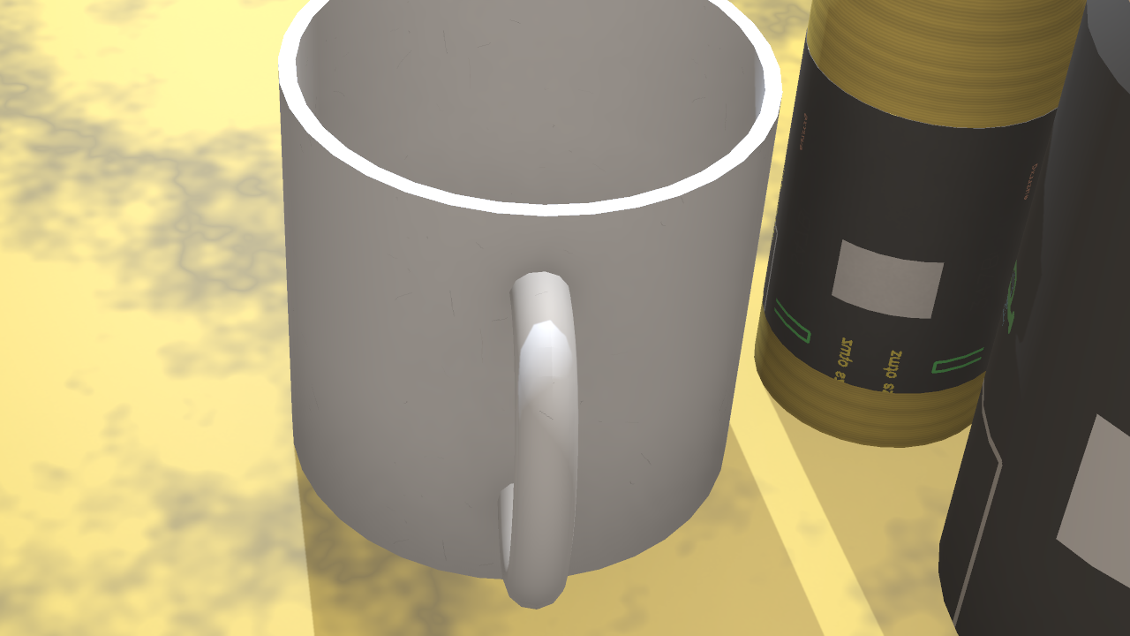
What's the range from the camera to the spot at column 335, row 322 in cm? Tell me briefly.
Roughly 33.6 cm from the viewpoint.
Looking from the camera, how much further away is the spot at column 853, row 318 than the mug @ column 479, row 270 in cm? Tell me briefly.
by 6.2 cm
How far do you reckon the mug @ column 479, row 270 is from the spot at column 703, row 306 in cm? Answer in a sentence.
My estimate is 4.4 cm.
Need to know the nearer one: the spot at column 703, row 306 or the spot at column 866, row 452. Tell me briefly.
The spot at column 703, row 306, it seems.
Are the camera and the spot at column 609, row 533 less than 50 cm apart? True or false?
true
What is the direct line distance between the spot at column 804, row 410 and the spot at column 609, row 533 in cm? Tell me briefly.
Around 5.9 cm, point to point.
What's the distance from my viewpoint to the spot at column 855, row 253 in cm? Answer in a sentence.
Its depth is about 36.5 cm.
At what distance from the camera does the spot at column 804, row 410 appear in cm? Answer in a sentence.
The depth is 39.5 cm.
